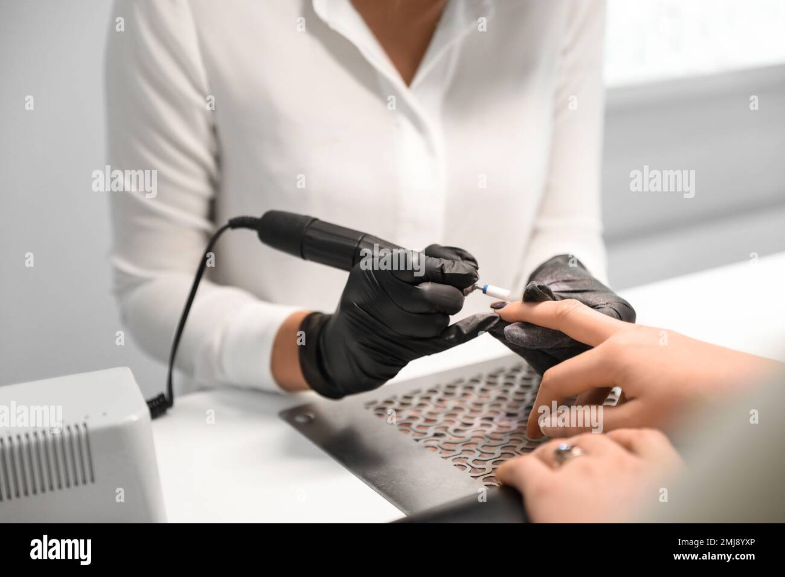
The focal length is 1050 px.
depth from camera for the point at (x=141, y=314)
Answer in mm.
~822 mm
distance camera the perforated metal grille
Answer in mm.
~693 mm
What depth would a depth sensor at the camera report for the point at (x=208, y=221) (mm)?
~865 mm
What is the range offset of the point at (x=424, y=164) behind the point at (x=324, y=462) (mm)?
~184 mm
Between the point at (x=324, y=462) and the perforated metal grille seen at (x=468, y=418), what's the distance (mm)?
~102 mm
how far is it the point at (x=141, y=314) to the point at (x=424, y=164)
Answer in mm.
~252 mm
